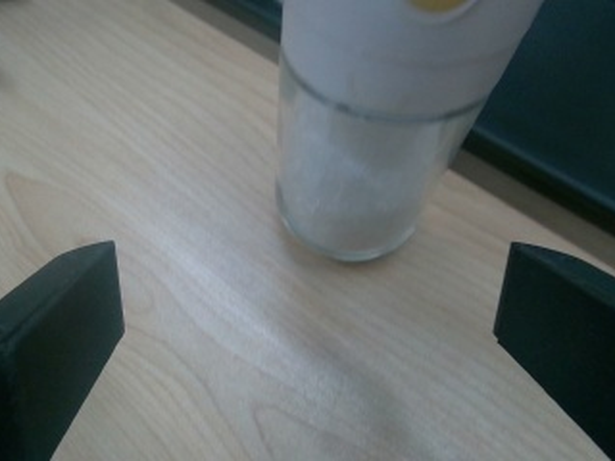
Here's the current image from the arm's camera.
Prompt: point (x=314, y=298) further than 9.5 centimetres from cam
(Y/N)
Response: Y

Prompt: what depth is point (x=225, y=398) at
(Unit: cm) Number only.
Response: 11.5

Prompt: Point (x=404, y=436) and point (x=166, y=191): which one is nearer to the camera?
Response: point (x=404, y=436)

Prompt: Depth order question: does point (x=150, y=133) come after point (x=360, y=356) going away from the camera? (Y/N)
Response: Y

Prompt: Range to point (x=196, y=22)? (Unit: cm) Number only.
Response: 22.2

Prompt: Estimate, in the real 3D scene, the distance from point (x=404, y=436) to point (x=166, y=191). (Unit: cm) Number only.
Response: 11.5

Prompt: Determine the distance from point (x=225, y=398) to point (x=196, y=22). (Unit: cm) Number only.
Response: 19.6

